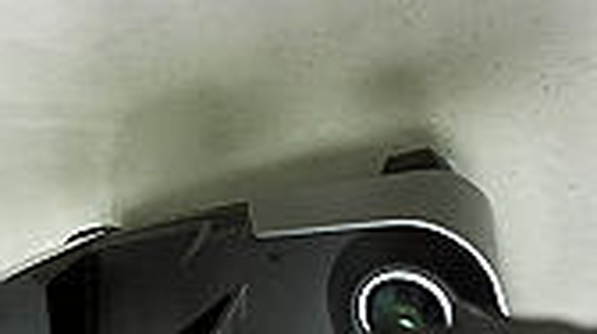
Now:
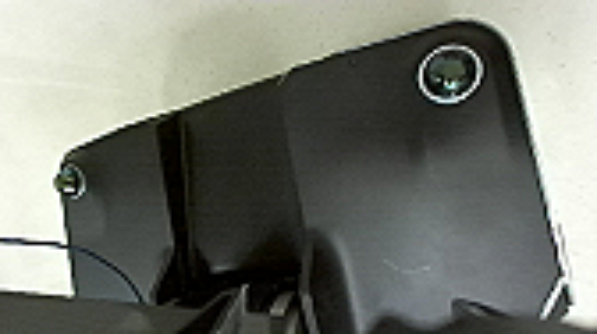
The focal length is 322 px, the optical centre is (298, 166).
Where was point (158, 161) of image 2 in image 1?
[40, 332]
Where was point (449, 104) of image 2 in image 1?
out of view
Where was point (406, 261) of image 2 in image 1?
out of view
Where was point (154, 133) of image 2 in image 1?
[39, 293]
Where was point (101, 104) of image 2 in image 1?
[46, 188]
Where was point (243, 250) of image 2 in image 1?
out of view
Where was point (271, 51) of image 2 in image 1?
[224, 143]
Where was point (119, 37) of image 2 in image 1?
[64, 116]
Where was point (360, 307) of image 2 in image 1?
out of view
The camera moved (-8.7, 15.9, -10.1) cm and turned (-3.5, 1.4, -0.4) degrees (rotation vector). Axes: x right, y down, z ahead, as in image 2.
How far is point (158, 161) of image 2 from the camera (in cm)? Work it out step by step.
In image 1: (40, 332)
Lens distortion: small
With the camera's turn undone = (40, 332) rotated by (3.5, -1.4, 0.4) degrees = (34, 309)
Shift in y = 309 - 161 = 148 px
Pixels from centre = 309 - 166 = 143 px
Depth = (focal length * move down - pixels from centre * move ahead) / shift = (322 * 15.9 - 143 * (-10.1)) / 148 = (5119.8 - (-1444.3)) / 148 = 6564.1 / 148 = 44.4 cm
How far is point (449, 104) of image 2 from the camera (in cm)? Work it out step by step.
In image 1: out of view, so can't triangulate
Estimated depth ~ 30.3 cm
